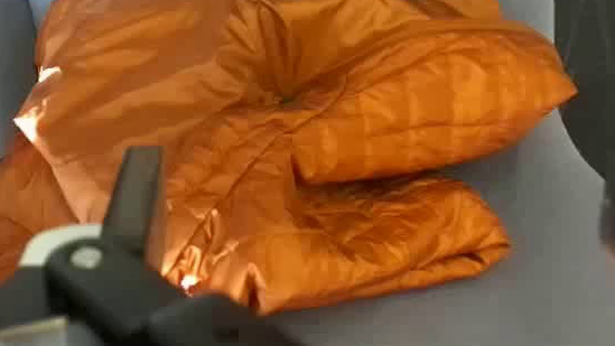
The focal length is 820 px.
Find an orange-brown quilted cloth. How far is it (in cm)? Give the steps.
Position in the image: (316, 83)
Opposite edges: (27, 98), (496, 151)
Size in the image = √((496 − 27)² + (151 − 98)²) = 472 px
Real size ≈ 41.7 cm
Distance from the camera = focal length × real size ÷ size in the image = 820 × 41.7 ÷ 472 = 72.4 cm
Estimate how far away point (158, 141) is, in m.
0.656
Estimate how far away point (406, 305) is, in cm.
68.6
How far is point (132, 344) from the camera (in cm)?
9.6
